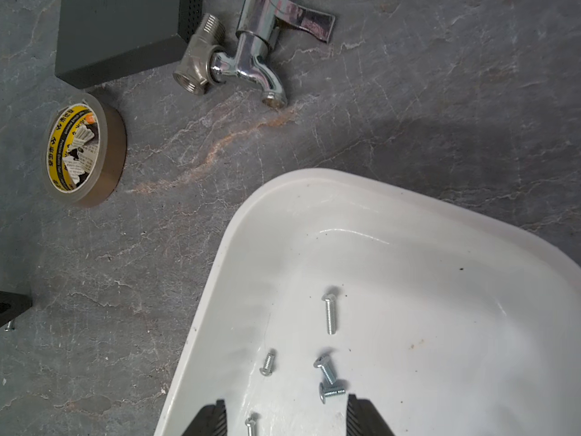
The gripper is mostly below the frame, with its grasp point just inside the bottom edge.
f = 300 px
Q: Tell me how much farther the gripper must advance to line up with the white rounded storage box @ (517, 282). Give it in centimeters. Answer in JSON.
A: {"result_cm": 5.3}
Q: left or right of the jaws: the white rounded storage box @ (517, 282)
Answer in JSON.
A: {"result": "right"}
